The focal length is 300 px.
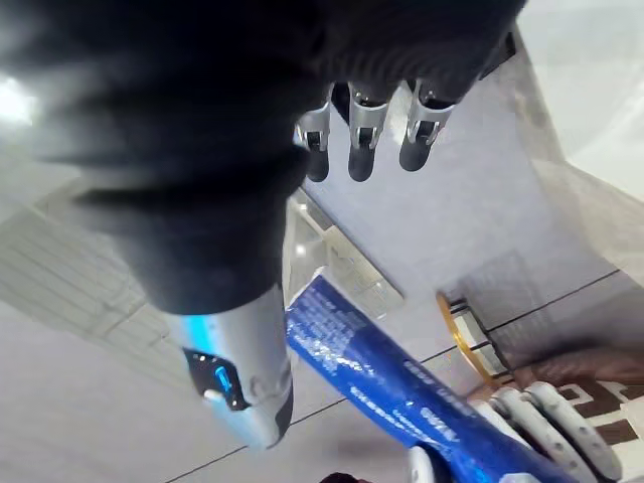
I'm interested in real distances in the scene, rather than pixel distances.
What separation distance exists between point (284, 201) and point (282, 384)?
54 millimetres

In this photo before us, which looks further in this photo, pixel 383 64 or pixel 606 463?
pixel 606 463

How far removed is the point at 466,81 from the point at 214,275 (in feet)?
0.275

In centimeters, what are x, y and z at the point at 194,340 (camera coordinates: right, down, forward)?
(-2.8, 2.1, 7.2)

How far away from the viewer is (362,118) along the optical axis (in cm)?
17.2

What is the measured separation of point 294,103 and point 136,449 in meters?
1.325

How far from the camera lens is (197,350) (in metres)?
0.074

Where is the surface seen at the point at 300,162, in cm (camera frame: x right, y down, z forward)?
(-0.3, -2.2, 7.4)

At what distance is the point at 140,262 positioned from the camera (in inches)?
2.39

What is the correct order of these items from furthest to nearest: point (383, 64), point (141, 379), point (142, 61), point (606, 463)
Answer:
point (141, 379) → point (606, 463) → point (383, 64) → point (142, 61)

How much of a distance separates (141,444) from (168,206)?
1.268 meters

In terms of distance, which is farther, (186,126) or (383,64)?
(383,64)

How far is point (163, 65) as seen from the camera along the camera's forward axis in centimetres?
4.0

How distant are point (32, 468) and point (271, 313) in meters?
1.683

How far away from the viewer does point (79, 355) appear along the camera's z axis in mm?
798

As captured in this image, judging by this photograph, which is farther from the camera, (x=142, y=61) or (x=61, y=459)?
(x=61, y=459)

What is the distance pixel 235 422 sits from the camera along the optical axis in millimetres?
88

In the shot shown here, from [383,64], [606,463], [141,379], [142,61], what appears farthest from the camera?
[141,379]

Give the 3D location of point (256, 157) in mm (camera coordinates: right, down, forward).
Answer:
(-11, -19, 60)

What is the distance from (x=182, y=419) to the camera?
929 mm

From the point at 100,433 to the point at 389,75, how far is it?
1.304 metres

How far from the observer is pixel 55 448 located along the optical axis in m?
1.022

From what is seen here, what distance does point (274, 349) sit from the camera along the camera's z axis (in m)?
0.082
